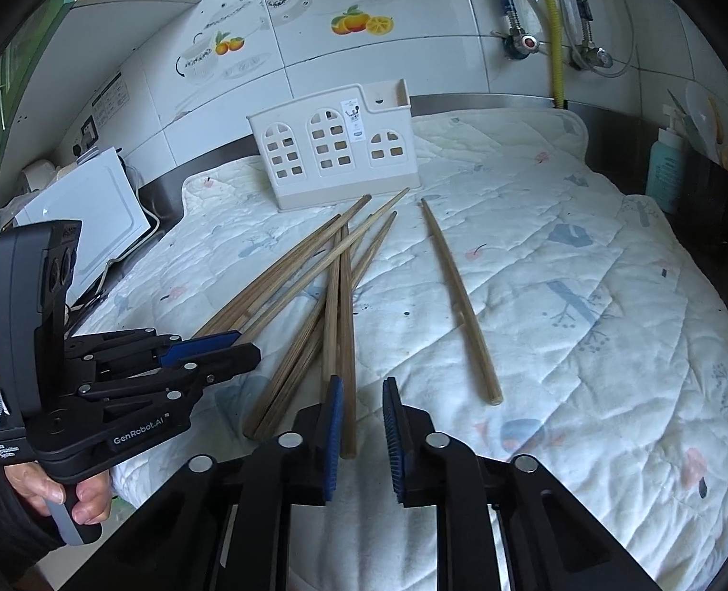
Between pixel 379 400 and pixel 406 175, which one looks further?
pixel 406 175

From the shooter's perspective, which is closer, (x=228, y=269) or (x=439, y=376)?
(x=439, y=376)

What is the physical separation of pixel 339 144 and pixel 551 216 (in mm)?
241

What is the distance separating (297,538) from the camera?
8.6 centimetres

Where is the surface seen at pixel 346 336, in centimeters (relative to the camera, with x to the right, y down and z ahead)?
(-1.0, 2.3, 16.5)

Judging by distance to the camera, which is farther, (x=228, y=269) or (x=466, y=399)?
(x=228, y=269)

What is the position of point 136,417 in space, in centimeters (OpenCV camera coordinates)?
(-9.1, 4.7, 8.3)

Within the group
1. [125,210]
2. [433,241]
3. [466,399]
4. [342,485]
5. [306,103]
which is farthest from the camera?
[125,210]

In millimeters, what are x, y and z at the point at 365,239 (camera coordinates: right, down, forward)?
(1, -50, 262)

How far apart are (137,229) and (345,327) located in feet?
2.155

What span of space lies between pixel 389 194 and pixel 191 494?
1.124 ft

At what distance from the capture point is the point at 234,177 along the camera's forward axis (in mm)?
503

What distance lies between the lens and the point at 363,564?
75mm

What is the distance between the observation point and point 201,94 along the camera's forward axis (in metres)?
0.421

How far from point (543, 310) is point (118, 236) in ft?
2.449

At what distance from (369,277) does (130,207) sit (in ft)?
2.113

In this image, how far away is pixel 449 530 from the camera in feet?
0.147

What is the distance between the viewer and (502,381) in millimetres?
127

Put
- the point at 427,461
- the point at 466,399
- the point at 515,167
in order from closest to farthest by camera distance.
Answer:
the point at 427,461
the point at 466,399
the point at 515,167

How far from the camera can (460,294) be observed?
0.175m

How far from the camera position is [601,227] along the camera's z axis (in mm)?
205

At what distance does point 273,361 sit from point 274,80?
1.639 ft

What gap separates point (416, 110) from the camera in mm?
399
